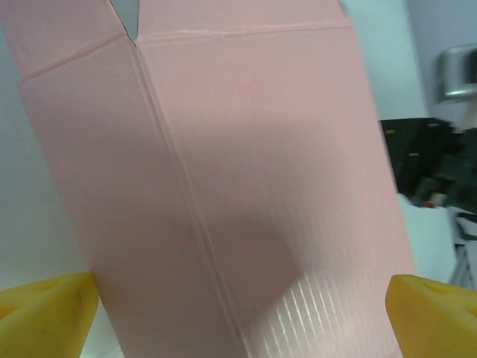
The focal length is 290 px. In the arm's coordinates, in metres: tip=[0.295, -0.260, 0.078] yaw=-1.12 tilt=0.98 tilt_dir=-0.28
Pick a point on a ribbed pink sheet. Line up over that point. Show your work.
Ribbed pink sheet: pixel (214, 149)
Where the gripper would land: (242, 287)
Error right in the image ≈ -0.021 m
Error up in the image ≈ 0.040 m
Image right, in the arm's axes = (cos(yaw), sin(yaw)) = (cos(-1.12), sin(-1.12)) = (0.436, -0.900)
Image up, in the arm's axes = (-sin(yaw), cos(yaw)) = (0.900, 0.436)
Move = error right * image right + error up * image up = -0.021 * (0.436, -0.900) + 0.040 * (0.900, 0.436) = (0.027, 0.036) m
New position = tip + move = (0.295, -0.260) + (0.027, 0.036) = (0.322, -0.224) m
Distance to move = sqrt(0.027^2 + 0.036^2) = 0.045 m
Lined up before the move (within 0.02 m)? 0.045 >= 0.02, so no
